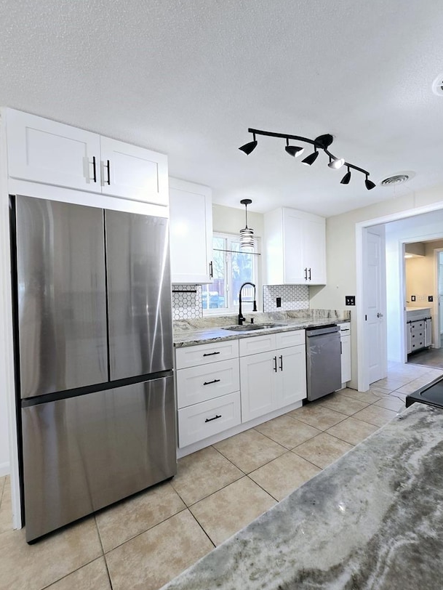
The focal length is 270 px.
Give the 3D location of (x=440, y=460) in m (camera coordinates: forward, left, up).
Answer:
(0.65, -0.53, -0.40)

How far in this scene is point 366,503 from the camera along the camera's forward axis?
0.53 m

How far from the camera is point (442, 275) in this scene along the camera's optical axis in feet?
19.5

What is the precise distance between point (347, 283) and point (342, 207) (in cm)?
100

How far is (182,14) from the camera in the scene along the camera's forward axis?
106cm

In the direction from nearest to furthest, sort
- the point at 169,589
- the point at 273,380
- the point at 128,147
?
the point at 169,589 → the point at 128,147 → the point at 273,380

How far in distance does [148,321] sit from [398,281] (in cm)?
485

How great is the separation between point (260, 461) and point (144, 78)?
2.60 m

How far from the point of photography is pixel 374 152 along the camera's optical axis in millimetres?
2158

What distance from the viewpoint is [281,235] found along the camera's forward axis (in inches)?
134

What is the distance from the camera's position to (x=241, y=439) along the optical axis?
94.1 inches

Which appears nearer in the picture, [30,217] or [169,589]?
[169,589]

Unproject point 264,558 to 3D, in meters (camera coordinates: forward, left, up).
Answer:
(0.42, -0.07, -0.42)

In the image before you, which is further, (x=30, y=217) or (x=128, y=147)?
(x=128, y=147)

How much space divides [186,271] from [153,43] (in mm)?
1598

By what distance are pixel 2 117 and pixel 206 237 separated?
165 centimetres

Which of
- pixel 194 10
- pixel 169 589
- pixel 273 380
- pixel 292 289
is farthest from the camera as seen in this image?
pixel 292 289

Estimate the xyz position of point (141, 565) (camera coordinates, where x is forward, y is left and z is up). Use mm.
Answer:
(1290, 396, -1340)

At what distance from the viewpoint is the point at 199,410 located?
85.4 inches

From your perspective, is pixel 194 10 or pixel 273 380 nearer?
pixel 194 10

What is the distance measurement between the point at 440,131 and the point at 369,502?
7.93 ft

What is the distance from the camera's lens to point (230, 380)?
2367 mm

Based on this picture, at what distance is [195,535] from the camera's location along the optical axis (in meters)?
1.44
